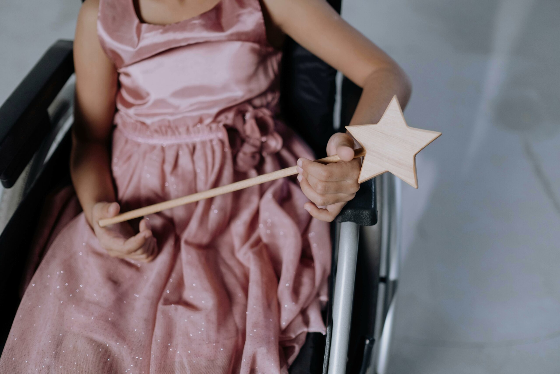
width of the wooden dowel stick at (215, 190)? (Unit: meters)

0.01 m.

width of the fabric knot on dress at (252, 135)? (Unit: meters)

0.08 m.

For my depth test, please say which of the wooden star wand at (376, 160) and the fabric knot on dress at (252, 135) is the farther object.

The fabric knot on dress.

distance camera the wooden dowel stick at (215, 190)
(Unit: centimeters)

78 cm.

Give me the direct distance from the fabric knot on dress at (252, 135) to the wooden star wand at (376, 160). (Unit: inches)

13 in.

